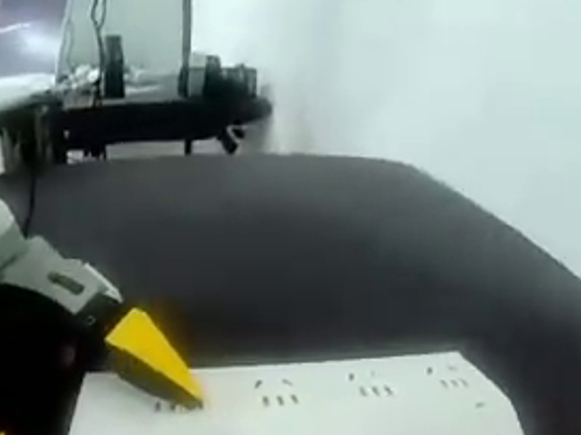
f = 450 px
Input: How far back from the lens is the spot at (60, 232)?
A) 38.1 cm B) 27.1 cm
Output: A) 38.1 cm
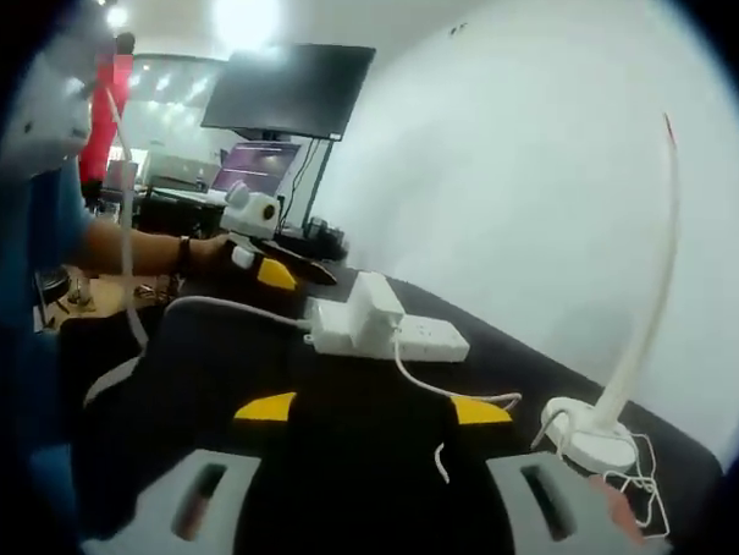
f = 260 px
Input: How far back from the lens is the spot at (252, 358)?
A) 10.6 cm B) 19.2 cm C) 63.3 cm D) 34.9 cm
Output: B) 19.2 cm
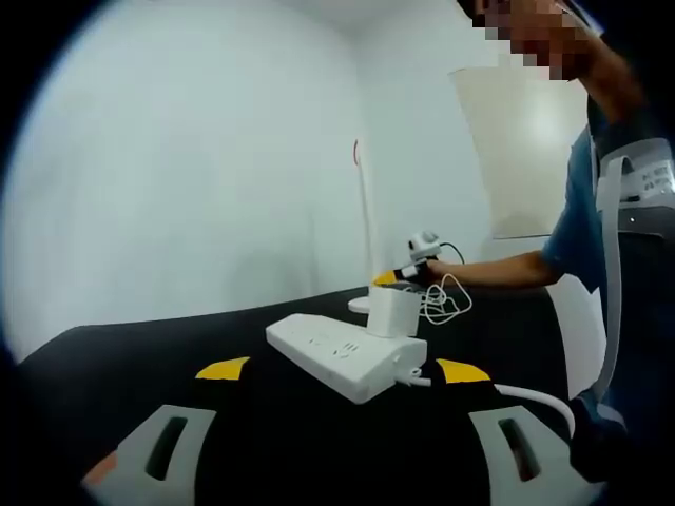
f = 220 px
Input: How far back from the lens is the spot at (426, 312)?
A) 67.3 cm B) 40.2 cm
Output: B) 40.2 cm
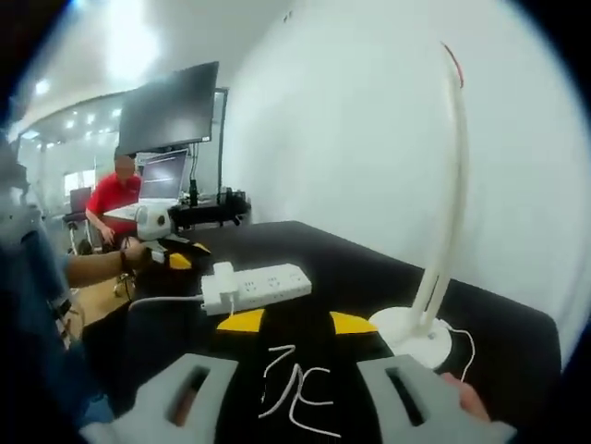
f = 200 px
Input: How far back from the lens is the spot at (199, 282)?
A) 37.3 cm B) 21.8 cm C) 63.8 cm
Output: A) 37.3 cm
